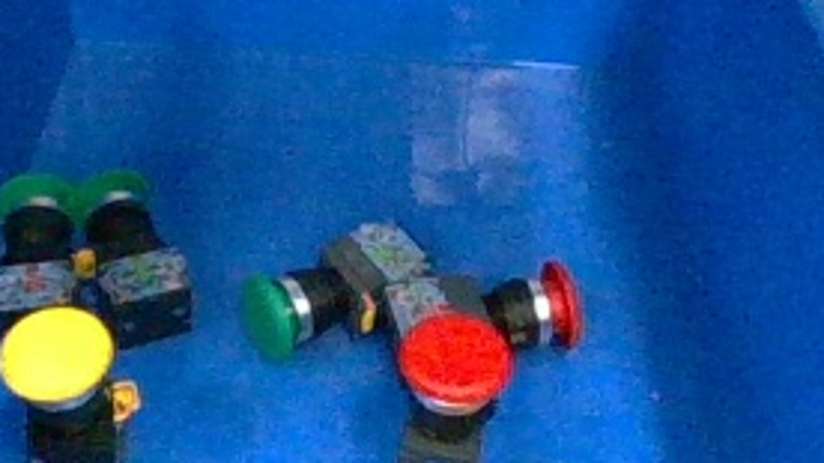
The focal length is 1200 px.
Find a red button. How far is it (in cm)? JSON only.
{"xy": [455, 362], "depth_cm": 43.6}
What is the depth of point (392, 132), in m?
0.643
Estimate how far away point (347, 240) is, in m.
0.528
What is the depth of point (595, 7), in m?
0.671
